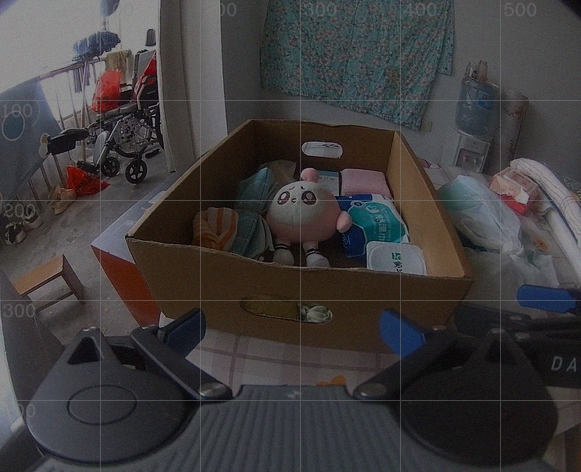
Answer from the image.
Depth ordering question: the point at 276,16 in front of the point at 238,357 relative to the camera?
no
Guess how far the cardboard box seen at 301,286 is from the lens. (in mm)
197 mm
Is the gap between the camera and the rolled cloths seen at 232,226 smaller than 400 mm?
yes
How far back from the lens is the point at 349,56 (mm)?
1481 mm
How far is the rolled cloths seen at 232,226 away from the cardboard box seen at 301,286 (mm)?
141 mm
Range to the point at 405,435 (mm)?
44 mm
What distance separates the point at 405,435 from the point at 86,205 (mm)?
1897 mm
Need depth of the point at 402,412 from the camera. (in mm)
50 mm
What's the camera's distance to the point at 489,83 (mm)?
1151 mm
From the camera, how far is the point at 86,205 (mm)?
1347 mm
